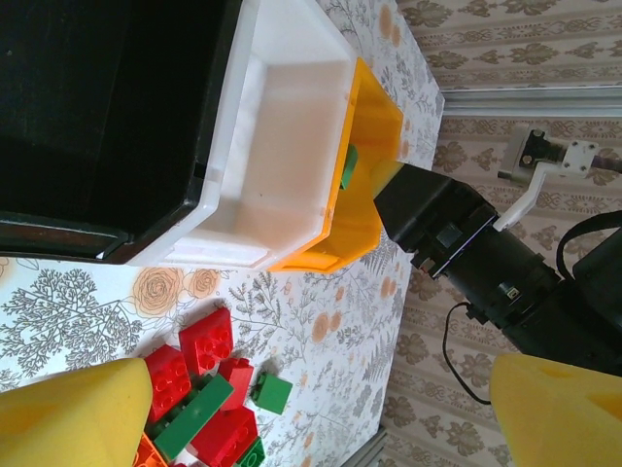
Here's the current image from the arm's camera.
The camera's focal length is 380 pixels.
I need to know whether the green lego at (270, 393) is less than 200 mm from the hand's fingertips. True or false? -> False
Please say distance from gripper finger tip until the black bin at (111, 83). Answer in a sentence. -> The gap is 206 mm.
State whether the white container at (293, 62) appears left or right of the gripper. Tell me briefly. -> From what I can see, left.
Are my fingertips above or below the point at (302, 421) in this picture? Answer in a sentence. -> In the picture, the fingertips are above the point at (302, 421).
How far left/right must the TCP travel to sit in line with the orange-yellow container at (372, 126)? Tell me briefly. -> 58 mm right.
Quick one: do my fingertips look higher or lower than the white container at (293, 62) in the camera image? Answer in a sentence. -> The fingertips are lower in the camera image.
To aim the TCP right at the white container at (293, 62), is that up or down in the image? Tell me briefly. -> Up, in its own frame.
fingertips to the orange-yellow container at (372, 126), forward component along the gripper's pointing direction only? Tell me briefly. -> 337 mm or so.
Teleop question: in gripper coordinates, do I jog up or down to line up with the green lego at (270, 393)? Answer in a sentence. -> Go down.
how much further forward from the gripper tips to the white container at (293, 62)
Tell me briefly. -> 268 mm in the pointing direction.
